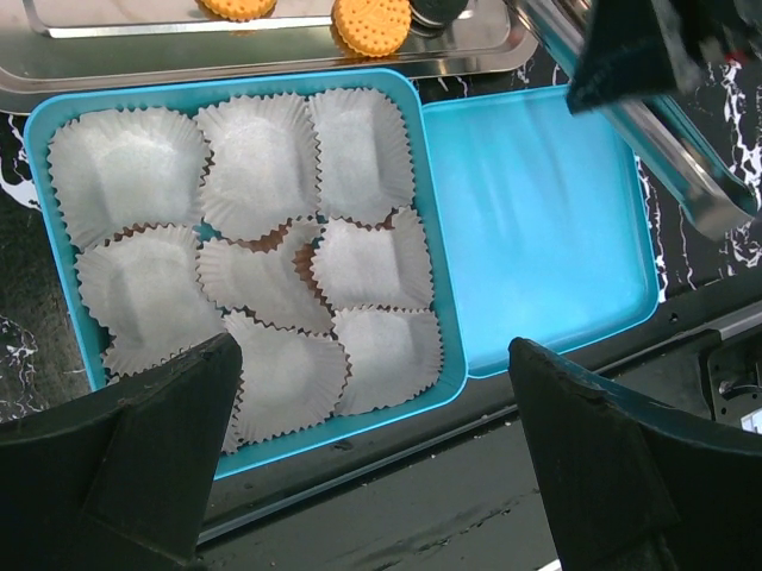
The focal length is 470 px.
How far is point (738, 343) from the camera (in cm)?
40.4
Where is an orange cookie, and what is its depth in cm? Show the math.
Location: (374, 26)
Edge pixels: (337, 28), (408, 28)
Span in pixels = 408 − 337 = 71 px
Real span ≈ 4.5 cm
Distance = focal length × real span / span in pixels = 470 × 4.5 / 71 = 29.8 cm
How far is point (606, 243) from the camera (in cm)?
35.7
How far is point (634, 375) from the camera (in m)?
0.376
